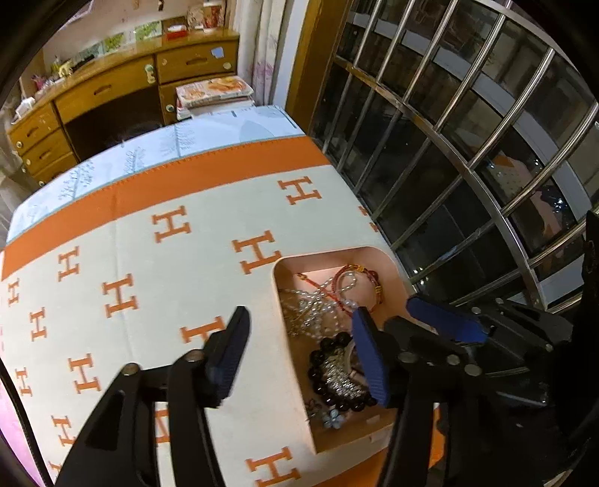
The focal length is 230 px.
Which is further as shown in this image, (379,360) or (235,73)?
(235,73)

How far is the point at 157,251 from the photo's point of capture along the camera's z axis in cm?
23.3

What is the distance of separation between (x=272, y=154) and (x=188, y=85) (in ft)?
2.12

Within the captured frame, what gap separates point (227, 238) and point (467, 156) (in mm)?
494

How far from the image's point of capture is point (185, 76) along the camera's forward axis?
0.65 metres

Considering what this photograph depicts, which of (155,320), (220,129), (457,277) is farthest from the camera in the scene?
(457,277)

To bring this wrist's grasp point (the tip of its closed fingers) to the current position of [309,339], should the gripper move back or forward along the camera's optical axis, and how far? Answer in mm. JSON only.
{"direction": "forward", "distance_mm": 88}

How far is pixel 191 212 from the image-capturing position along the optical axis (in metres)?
0.26

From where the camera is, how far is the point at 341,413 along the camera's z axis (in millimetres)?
184

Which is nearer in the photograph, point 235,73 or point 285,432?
point 285,432

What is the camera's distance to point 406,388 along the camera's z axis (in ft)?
0.20

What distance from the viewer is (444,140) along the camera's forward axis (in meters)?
0.39

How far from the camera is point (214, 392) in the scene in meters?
0.06

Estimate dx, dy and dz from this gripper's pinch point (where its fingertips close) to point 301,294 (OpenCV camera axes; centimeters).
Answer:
(0.4, 0.7, 10.9)

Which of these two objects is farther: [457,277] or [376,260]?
[457,277]

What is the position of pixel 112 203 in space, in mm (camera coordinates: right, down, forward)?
(-268, -73, 246)

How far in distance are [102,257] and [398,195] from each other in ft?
2.21

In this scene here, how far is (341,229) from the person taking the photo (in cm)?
29.0

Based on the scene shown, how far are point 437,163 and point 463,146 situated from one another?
8.2 cm

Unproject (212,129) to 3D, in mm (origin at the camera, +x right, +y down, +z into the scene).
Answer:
(-153, -222, 345)

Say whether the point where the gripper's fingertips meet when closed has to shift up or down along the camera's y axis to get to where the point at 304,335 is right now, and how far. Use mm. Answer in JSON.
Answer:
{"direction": "down", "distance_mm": 45}

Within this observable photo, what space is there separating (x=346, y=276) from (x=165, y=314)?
0.20 m

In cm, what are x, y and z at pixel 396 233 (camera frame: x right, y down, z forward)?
(29.8, -6.2, 65.4)

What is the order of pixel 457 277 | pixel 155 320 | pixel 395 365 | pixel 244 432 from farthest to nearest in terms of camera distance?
pixel 457 277
pixel 155 320
pixel 244 432
pixel 395 365

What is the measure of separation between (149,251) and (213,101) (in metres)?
0.62

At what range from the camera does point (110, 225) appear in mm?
232

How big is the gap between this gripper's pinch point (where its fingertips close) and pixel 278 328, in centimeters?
10.2
